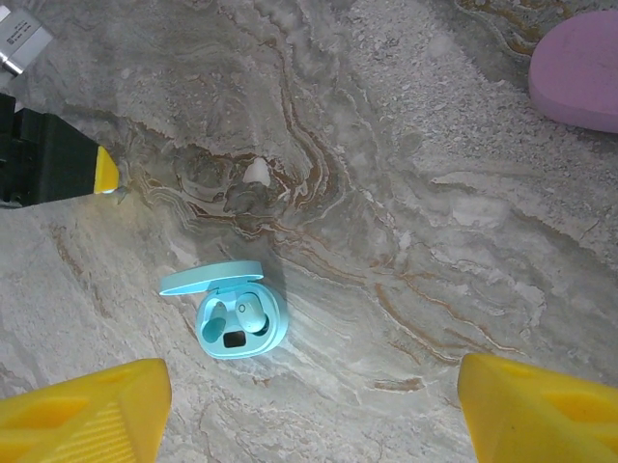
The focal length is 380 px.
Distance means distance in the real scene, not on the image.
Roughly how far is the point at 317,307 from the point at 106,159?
7.49 inches

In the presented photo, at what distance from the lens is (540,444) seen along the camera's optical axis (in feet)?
0.207

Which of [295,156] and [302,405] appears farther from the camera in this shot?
[295,156]

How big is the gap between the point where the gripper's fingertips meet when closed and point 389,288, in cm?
10.8

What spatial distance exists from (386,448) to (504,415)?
129 mm

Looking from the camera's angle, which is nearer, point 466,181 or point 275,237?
point 466,181

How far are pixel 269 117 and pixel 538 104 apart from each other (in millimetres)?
151

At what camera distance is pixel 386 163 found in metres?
0.204

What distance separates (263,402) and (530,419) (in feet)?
0.584

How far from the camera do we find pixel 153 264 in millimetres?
274

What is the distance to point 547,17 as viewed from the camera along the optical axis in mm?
178

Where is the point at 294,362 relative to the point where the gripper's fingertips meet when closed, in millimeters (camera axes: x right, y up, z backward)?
(-10, -38, -118)

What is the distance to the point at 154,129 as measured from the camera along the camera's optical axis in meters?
0.296

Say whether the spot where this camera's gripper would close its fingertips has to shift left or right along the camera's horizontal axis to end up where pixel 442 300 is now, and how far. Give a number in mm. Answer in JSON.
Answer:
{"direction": "right", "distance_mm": 63}

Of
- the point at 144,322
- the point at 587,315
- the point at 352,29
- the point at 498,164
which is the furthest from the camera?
the point at 144,322

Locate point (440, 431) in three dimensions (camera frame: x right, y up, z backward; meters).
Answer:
(0.060, -0.092, -0.173)

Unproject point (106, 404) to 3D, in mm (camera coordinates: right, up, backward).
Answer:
(-37, -32, -68)

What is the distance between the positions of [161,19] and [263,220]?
0.210 m

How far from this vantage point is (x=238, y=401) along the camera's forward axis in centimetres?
22.5

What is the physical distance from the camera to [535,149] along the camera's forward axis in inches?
6.78

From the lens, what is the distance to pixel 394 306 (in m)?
0.191

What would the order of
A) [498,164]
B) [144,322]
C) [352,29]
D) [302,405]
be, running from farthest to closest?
[144,322] > [352,29] > [302,405] > [498,164]

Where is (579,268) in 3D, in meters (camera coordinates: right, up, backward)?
(0.114, -0.016, -0.158)

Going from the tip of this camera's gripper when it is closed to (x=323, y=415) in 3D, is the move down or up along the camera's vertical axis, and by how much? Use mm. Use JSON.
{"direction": "down", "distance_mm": 62}

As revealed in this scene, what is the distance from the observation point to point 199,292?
25.1cm
